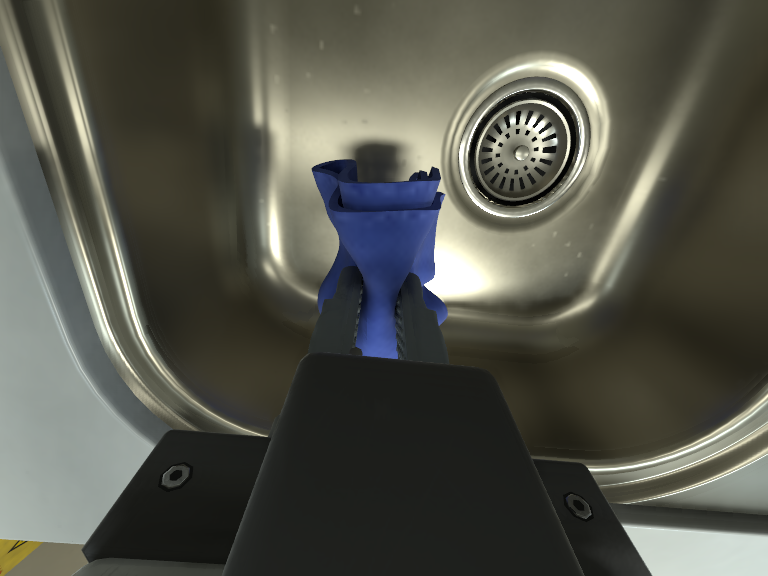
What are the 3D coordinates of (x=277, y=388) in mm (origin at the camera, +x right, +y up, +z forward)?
(-80, -75, 239)

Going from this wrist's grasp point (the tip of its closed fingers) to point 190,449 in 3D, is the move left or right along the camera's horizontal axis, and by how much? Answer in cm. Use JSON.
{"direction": "left", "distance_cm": 3.1}

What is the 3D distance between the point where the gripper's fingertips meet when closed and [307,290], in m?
0.157

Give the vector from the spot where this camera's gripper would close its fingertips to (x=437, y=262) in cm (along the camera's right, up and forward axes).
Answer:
(5.2, 2.1, 12.8)

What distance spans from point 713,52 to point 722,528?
329 mm

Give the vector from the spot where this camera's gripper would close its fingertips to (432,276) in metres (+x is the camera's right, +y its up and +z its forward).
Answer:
(0.032, 0.005, 0.026)

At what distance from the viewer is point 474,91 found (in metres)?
0.237

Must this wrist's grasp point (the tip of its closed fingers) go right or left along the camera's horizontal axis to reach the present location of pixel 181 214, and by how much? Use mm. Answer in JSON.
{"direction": "left", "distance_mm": 118}

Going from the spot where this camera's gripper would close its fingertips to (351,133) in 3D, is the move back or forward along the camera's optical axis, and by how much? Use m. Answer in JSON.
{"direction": "forward", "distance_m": 0.079}

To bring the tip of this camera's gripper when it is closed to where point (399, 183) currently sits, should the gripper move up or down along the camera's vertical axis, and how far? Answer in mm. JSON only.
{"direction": "up", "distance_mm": 38}

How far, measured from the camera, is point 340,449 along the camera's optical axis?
35 millimetres

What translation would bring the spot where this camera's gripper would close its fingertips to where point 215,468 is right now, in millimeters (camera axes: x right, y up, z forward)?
(-26, -32, -115)

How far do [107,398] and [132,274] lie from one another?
6.7 cm

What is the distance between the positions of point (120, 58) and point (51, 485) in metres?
0.245

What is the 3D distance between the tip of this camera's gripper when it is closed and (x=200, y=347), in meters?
0.134

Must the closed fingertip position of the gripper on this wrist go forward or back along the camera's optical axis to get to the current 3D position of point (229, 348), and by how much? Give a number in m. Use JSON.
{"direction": "forward", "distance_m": 0.066}

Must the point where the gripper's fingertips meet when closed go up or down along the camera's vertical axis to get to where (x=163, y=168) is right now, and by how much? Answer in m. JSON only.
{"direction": "up", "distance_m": 0.062}

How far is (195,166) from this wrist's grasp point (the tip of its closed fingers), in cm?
13.7

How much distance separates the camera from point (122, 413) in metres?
0.172

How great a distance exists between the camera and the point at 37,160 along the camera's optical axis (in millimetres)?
125
